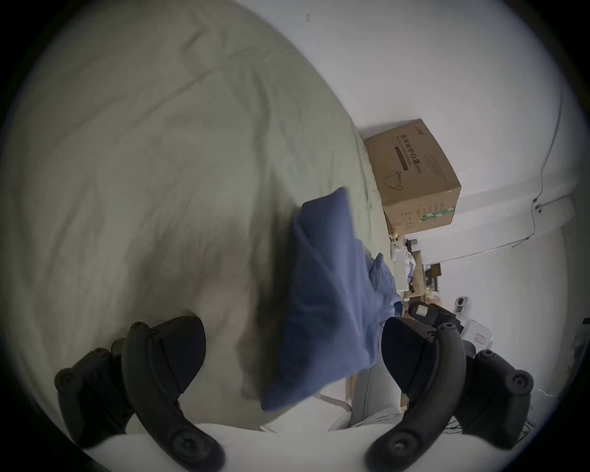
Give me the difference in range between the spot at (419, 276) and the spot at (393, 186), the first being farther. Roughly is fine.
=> Roughly 653 mm.
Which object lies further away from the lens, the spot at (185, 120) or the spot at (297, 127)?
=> The spot at (297, 127).
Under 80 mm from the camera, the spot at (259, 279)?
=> No.
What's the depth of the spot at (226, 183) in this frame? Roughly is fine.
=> Roughly 126 mm.
